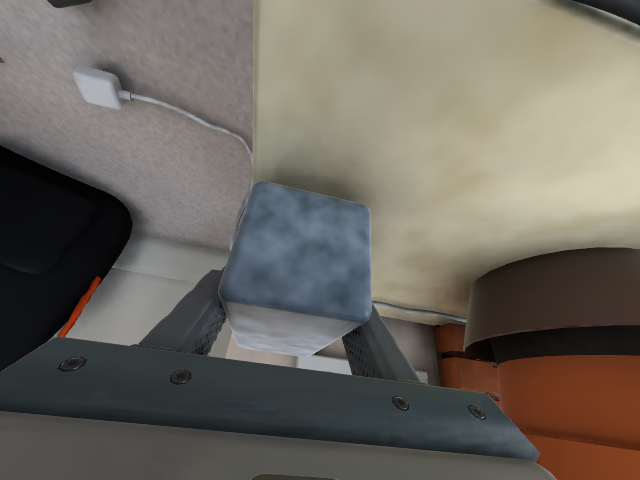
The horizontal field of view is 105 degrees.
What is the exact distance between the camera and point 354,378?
0.243ft

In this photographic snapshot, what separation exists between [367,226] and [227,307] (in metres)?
0.08

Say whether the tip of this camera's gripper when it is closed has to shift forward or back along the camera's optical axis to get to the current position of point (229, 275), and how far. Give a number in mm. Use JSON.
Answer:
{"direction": "back", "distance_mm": 100}

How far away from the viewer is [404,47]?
9.5 cm

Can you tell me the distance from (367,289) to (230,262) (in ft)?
0.21

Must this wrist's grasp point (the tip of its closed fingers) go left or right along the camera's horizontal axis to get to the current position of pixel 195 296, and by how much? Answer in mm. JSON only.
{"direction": "left", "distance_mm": 35}

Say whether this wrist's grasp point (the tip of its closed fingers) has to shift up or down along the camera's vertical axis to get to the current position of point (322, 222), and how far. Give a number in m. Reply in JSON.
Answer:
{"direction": "up", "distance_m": 0.039}

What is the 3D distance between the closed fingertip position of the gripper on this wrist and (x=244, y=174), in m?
0.32

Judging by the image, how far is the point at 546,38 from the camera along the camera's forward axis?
0.09m

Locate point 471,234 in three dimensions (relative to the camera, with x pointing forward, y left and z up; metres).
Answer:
(0.187, -0.114, 0.004)

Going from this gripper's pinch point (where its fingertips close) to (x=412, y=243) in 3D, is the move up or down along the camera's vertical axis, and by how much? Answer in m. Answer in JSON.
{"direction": "up", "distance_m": 0.026}

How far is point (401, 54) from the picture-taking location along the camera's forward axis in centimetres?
9.7

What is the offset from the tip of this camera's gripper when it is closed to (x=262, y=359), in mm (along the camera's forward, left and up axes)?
(108, 49, -122)

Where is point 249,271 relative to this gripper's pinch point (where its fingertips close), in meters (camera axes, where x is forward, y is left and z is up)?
(-0.098, 0.007, 0.016)

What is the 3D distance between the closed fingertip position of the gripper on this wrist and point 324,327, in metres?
0.09

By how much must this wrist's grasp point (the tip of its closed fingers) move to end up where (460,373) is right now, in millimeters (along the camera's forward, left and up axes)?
(117, -207, -145)

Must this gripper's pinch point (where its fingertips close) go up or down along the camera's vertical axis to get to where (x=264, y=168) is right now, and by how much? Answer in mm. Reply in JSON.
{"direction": "up", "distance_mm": 74}

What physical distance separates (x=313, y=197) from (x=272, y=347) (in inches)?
5.12

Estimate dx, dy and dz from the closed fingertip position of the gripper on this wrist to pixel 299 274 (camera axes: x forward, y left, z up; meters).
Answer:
(-0.093, -0.014, 0.014)

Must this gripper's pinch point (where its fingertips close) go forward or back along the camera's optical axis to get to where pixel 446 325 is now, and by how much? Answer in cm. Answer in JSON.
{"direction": "forward", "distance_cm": 15.6}
